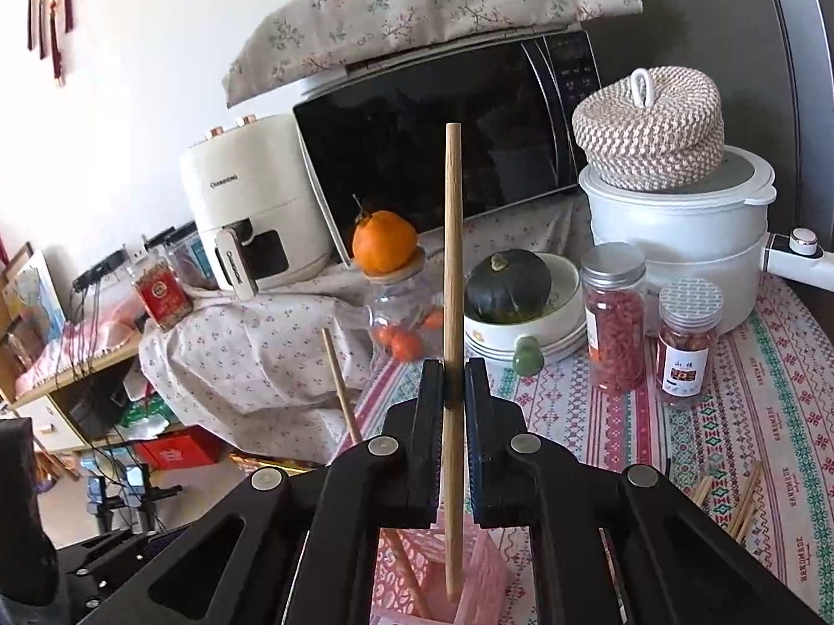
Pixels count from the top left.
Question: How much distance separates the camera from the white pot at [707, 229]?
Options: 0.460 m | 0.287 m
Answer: 0.287 m

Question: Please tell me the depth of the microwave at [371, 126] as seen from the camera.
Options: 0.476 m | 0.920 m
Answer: 0.476 m

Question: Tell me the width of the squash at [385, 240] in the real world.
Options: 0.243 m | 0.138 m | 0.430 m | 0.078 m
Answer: 0.078 m

